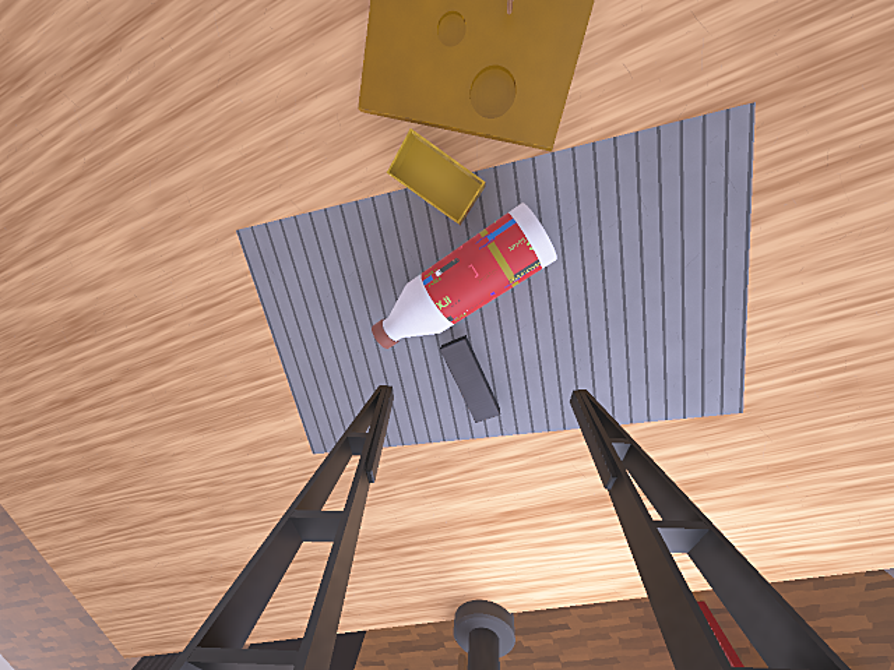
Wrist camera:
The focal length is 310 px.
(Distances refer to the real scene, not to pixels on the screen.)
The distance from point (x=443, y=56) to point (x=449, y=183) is 104 mm.
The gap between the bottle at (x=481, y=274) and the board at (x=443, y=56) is 56 mm.
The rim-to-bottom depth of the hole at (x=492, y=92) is 6 mm.
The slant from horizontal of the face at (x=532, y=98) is 0°.
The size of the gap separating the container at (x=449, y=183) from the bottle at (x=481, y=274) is 20 mm.
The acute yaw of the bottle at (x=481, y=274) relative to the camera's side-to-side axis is 34°.
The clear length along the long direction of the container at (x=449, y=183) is 81 mm.
